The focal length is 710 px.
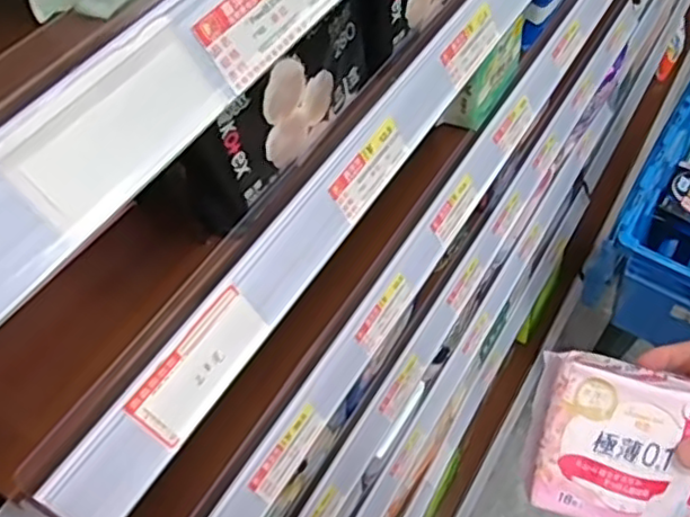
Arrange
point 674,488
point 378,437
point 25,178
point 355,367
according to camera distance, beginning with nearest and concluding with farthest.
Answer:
point 25,178, point 674,488, point 355,367, point 378,437

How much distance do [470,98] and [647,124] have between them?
4.680ft

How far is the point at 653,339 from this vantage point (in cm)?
114.4

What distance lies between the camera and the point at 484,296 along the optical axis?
920 millimetres

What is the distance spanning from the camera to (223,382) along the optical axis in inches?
14.72

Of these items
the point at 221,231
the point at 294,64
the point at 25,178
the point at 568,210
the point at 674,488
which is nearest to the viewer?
the point at 25,178

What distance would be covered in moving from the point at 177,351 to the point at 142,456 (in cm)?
4.6

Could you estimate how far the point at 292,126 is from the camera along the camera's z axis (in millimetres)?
355

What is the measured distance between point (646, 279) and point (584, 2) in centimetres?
44.4

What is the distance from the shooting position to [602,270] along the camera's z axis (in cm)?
105.6

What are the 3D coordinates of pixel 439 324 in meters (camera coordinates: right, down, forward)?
(0.099, 0.068, 0.741)

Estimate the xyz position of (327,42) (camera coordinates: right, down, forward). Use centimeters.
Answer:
(-0.8, -10.8, 35.4)

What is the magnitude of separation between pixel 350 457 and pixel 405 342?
11.5 centimetres

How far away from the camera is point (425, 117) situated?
446 millimetres

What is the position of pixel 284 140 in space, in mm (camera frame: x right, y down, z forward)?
(-28, -59, 356)

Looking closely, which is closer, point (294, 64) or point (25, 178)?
point (25, 178)

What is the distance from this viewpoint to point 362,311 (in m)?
0.55

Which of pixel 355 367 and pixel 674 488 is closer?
pixel 674 488

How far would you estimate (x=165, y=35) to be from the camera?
9.67 inches

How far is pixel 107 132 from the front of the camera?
0.793 feet

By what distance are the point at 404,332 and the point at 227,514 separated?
267 millimetres

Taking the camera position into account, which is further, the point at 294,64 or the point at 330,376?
the point at 330,376

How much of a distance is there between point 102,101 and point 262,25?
0.07m
